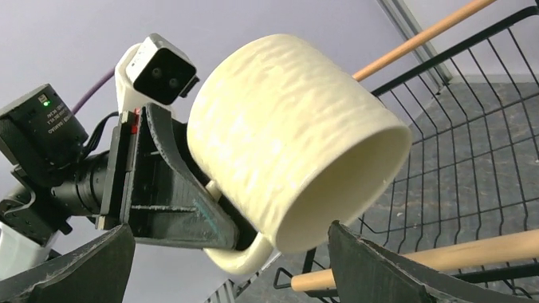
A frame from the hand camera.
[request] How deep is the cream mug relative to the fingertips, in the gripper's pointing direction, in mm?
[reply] Approx. 30 mm.
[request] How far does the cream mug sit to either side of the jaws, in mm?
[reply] Right by 30 mm.
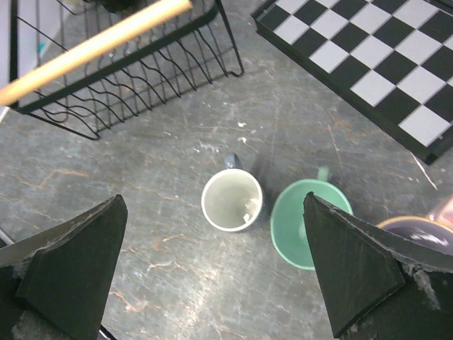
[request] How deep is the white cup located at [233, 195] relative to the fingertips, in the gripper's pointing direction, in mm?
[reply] Approx. 138 mm.
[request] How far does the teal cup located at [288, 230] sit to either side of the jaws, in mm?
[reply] Right by 84 mm.
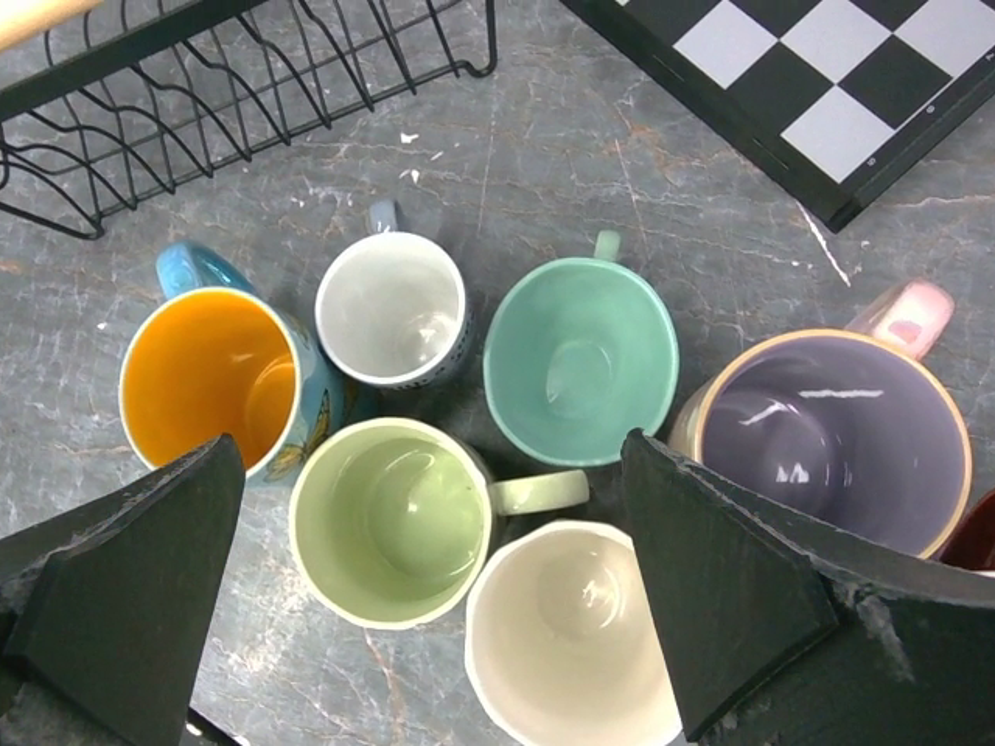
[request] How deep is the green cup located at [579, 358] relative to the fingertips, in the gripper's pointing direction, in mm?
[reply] Approx. 151 mm.
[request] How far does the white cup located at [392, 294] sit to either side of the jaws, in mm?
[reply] Left by 20 mm.
